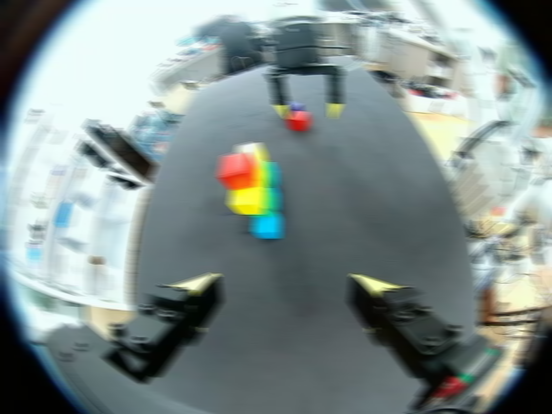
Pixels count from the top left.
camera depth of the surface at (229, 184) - 18.9 centimeters
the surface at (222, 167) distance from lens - 18.4 centimeters
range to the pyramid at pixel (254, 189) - 19.8 centimeters
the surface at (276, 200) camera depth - 27.5 centimeters
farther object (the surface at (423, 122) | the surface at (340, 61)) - the surface at (423, 122)
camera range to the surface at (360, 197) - 26.3 centimeters
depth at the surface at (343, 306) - 20.5 centimeters
